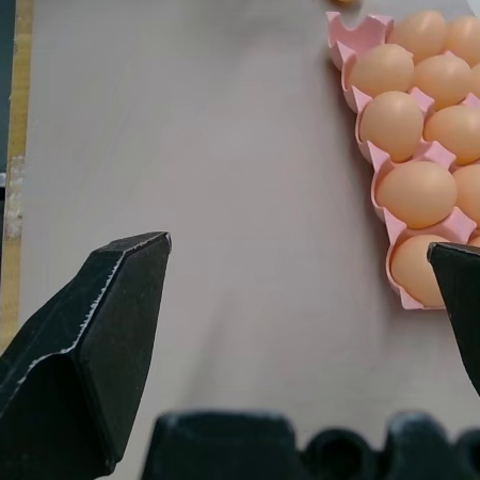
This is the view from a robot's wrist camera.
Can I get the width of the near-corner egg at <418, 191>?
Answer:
1.6 inches
